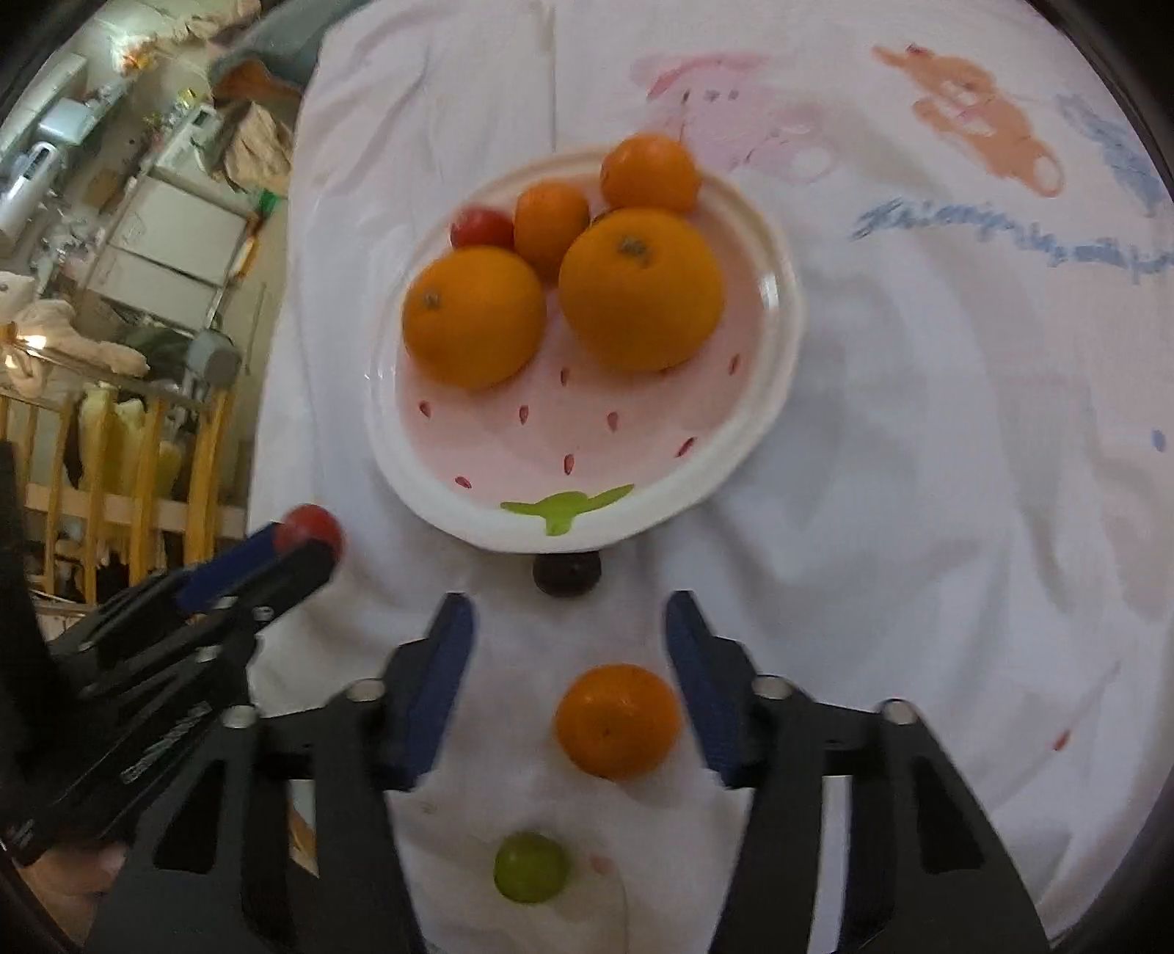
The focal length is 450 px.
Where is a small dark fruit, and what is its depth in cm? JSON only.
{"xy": [567, 573], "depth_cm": 16.7}
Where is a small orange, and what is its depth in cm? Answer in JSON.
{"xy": [618, 721], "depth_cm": 13.2}
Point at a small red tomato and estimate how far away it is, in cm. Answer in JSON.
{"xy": [481, 226], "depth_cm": 18.2}
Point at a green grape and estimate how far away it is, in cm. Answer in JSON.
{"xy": [530, 867], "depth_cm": 12.9}
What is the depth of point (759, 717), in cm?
7.2
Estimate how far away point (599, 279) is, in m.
0.139
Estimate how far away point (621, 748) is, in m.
0.129
